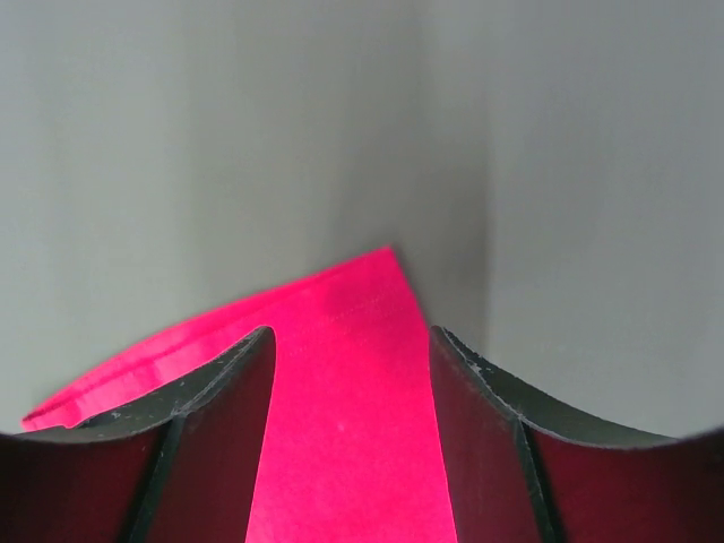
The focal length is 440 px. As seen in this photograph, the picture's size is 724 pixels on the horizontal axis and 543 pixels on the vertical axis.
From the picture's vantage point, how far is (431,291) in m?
0.17

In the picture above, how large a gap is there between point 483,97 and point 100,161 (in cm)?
16.3

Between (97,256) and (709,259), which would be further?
(97,256)

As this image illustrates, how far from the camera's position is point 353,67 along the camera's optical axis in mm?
165

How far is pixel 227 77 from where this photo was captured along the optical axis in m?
0.17

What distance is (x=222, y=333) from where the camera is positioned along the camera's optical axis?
7.42 inches

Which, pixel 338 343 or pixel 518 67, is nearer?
pixel 518 67

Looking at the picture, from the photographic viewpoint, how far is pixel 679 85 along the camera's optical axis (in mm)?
144

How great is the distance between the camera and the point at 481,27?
0.15 metres

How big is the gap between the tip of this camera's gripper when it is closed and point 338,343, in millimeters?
30

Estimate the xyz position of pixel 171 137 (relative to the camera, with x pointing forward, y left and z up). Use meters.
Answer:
(0.184, 0.080, 0.058)

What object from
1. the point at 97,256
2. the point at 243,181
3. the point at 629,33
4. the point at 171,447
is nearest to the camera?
the point at 171,447

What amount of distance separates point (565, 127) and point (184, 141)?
14.8 centimetres

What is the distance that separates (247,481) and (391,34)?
0.15 m

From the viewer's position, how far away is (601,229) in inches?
6.12

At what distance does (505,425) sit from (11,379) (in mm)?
251

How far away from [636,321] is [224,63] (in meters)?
0.18

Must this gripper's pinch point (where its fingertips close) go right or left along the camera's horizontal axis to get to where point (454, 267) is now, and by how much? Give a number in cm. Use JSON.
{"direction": "right", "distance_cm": 3.8}

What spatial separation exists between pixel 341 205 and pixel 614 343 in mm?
113

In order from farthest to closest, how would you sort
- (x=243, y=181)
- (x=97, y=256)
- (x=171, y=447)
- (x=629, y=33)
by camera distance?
(x=97, y=256) → (x=243, y=181) → (x=629, y=33) → (x=171, y=447)

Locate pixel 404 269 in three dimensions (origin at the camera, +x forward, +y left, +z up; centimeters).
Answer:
(17.0, -1.6, 0.2)

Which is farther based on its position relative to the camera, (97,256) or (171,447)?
(97,256)

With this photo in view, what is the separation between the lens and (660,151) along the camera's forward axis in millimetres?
148

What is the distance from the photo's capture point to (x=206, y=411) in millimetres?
82

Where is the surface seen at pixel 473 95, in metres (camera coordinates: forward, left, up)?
(0.158, -0.040, 0.064)

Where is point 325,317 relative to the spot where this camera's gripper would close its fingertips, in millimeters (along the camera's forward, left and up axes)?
(28, 11, 3)

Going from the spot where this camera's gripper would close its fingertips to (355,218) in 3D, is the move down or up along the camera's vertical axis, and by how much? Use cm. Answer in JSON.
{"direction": "up", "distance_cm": 4.2}
